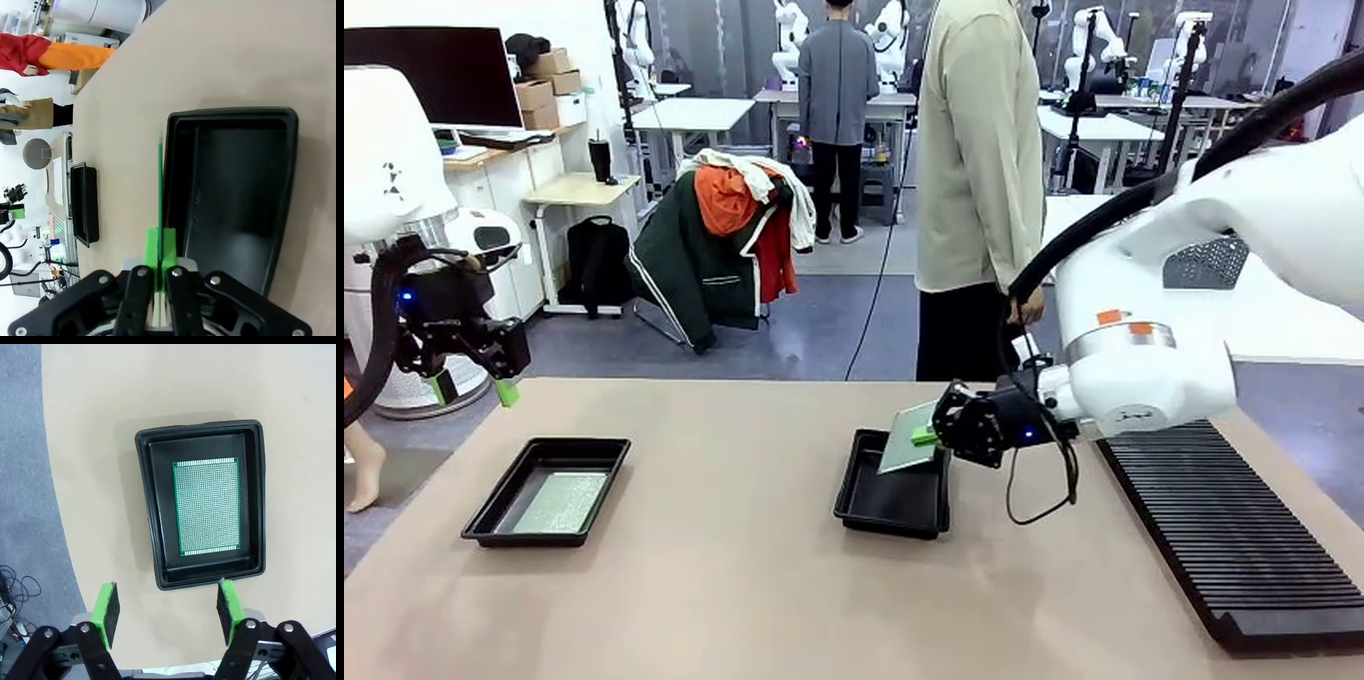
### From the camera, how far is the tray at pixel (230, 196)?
22.4 centimeters

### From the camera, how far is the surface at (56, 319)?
7.8 centimeters

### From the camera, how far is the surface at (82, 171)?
62.0 centimeters

